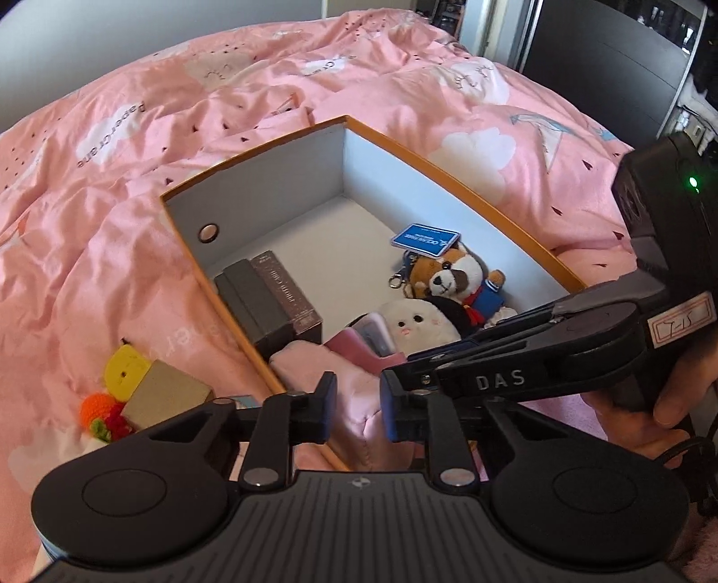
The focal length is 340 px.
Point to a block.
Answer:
(165, 395)

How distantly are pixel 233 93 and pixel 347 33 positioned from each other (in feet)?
2.035

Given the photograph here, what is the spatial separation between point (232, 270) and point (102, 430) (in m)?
0.182

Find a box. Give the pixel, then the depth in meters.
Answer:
(448, 180), 0.279 meters

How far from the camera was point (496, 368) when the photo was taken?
109 millimetres

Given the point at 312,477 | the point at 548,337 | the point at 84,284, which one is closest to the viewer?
the point at 312,477

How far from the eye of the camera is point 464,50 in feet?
2.808

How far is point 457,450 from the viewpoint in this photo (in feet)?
0.228

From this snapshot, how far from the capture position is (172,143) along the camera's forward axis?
43.4 cm

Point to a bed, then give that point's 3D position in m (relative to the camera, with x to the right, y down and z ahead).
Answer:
[134,224], at (-0.260, -0.087, 0.316)

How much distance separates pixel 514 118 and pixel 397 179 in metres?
0.203

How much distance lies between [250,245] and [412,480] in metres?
0.348

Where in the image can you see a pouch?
(354, 395)

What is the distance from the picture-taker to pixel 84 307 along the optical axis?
10.36 inches

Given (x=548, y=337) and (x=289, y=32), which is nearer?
(x=548, y=337)

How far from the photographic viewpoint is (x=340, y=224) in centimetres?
39.3

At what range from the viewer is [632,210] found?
0.122 meters

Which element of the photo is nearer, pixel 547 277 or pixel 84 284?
pixel 547 277

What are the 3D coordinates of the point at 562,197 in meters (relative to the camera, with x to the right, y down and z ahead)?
(0.234, -0.118, 0.324)

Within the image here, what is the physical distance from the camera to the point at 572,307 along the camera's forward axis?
13.2cm

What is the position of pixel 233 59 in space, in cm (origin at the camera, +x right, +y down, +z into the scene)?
(-32.9, -62.5, 66.1)
